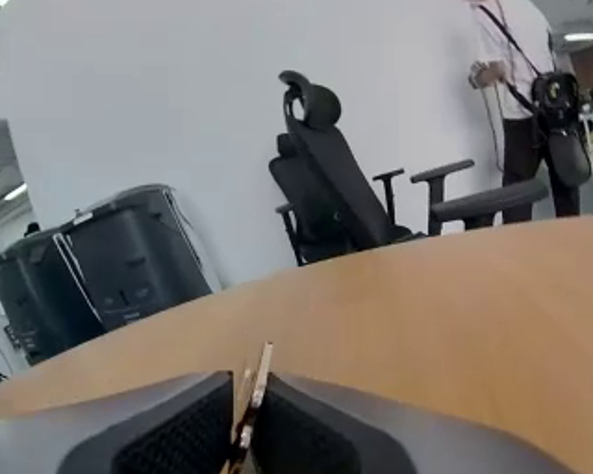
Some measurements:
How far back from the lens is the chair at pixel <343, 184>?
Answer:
roughly 0.76 meters
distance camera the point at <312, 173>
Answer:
roughly 0.69 meters
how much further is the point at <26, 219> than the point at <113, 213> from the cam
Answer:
roughly 2.45 meters
